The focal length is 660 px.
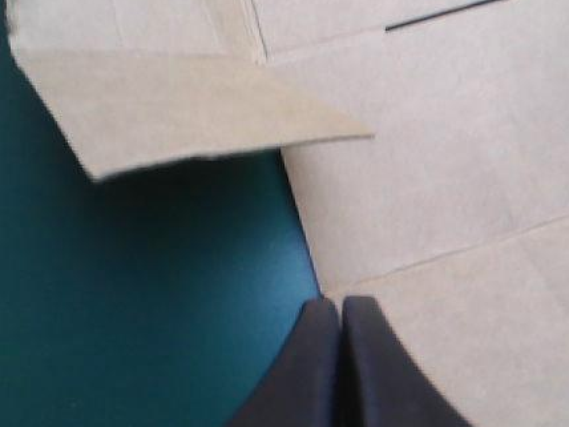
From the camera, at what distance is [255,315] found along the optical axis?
0.267 metres

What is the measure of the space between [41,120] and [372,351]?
0.757ft

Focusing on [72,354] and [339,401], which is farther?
[72,354]

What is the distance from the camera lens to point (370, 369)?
0.091 meters

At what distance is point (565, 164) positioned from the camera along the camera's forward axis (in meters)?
0.278

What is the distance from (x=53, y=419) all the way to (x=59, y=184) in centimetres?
9.1

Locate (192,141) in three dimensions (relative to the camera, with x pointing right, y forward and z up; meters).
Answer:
(-0.027, 0.197, 0.022)

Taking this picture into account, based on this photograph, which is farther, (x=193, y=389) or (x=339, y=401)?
(x=193, y=389)

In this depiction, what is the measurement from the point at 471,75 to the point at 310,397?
0.764 feet

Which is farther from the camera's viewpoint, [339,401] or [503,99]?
[503,99]

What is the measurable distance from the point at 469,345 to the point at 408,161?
0.080 metres

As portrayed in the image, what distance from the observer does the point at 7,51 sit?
29.3cm

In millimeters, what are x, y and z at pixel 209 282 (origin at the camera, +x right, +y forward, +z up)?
(-30, 270, -28)

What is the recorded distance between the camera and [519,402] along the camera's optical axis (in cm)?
25.9

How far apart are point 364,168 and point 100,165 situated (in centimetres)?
13.1

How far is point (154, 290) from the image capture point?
0.270m

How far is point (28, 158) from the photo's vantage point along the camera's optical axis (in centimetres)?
28.2

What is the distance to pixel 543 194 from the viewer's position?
0.275m

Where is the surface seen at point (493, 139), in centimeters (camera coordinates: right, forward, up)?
(9.1, 28.0, 3.2)

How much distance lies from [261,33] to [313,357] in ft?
0.727

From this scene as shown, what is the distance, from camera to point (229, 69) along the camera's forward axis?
10.86 inches
